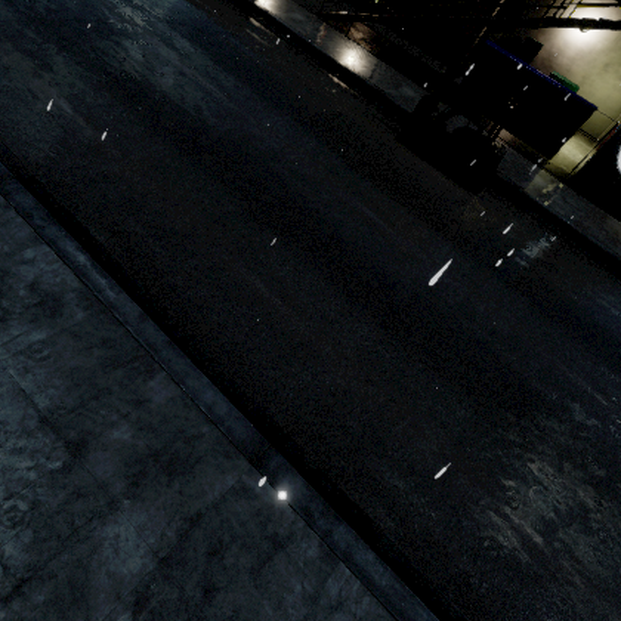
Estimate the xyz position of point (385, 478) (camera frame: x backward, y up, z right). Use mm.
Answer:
(-6111, -2020, 886)

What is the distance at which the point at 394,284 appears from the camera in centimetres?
871

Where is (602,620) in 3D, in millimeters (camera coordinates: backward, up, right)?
(-6206, -3589, 3393)

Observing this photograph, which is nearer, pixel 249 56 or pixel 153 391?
pixel 153 391

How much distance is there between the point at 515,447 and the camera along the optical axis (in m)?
7.40

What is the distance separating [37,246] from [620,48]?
23.6 m

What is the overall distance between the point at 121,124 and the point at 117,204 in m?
2.32

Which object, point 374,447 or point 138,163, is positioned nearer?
point 374,447

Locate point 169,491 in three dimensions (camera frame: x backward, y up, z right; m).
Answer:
(-4.64, -1.72, -1.38)

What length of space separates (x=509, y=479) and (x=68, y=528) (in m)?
5.58

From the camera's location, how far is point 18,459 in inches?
167

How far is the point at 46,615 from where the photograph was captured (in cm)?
372

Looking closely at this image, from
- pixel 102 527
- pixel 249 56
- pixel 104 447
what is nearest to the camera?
pixel 102 527

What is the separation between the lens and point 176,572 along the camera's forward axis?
14.0 ft

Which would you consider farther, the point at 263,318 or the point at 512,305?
the point at 512,305

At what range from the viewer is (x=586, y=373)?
371 inches

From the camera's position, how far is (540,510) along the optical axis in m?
6.85

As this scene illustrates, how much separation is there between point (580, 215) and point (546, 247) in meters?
2.78

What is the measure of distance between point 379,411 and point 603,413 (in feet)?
15.4

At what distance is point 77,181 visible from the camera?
7016mm

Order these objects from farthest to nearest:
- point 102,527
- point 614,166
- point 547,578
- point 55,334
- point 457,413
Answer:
point 614,166
point 457,413
point 547,578
point 55,334
point 102,527

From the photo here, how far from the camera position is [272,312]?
7031 millimetres

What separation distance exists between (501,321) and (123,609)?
7.80m
